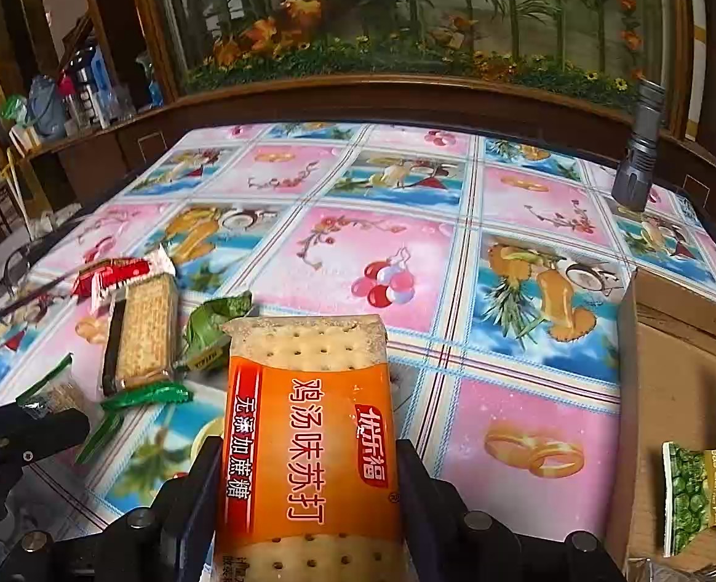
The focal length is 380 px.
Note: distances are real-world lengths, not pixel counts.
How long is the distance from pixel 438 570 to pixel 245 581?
5.1 centimetres

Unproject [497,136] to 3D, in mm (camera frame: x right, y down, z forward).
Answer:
(197, -217, 471)

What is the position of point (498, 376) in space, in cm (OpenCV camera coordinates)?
(7.6, 4.3, 18.8)

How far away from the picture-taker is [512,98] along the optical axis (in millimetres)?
993

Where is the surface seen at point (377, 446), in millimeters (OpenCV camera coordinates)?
(7, 46, 106)

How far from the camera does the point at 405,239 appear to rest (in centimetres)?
28.6

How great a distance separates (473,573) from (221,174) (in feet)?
1.512

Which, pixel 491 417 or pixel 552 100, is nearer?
pixel 491 417

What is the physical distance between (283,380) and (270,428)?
0.057 ft

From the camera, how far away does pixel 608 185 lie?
0.386 m

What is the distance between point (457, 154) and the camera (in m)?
0.425

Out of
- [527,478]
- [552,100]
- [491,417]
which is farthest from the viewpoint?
[552,100]

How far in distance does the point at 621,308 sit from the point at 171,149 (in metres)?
0.610

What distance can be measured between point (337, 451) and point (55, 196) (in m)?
2.184

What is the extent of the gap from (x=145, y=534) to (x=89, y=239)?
1.315 feet

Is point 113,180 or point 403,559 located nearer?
point 403,559

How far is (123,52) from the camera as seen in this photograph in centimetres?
107.3

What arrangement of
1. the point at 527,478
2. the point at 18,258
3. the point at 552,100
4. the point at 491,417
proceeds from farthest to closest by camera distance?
the point at 552,100 → the point at 18,258 → the point at 491,417 → the point at 527,478

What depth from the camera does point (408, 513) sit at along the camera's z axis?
0.285 feet

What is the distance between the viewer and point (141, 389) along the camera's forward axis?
0.569ft

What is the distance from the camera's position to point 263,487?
9.3cm

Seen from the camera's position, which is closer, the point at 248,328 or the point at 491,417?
the point at 248,328

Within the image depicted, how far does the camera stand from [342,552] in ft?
0.269
